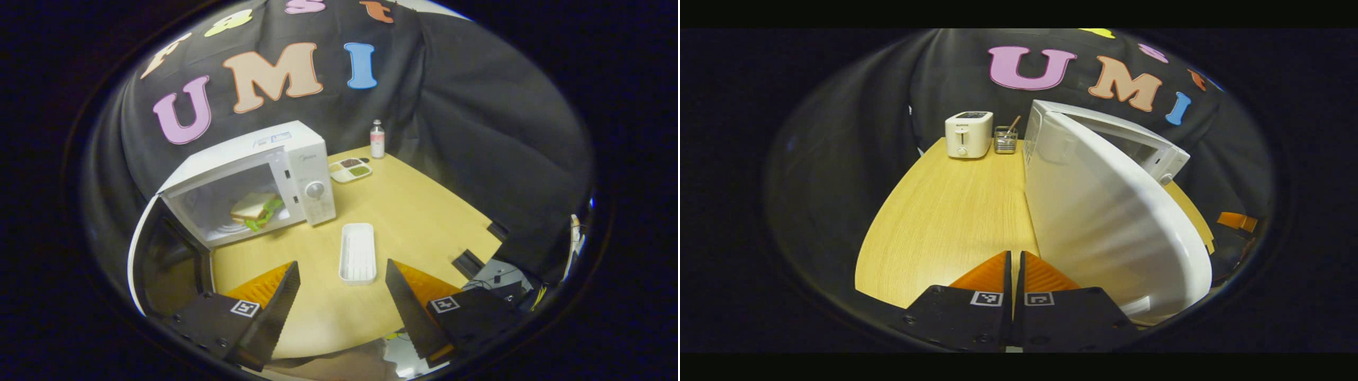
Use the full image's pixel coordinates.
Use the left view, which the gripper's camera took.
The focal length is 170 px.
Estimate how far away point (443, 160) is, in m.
0.872
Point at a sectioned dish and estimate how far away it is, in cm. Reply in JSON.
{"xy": [349, 169], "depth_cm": 65.6}
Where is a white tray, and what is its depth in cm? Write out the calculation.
Location: (358, 252)
Endpoints: (340, 254), (375, 254)
Size in pixels = 375 - 340 = 35 px
Real size ≈ 7.8 cm
Depth = focal length * real size / size in pixels = 170 * 7.8 / 35 = 37.9 cm
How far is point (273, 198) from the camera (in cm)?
43.0
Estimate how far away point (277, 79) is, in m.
0.466
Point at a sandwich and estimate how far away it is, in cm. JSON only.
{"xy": [254, 208], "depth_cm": 39.9}
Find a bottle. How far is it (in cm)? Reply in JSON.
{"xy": [377, 140], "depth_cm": 65.7}
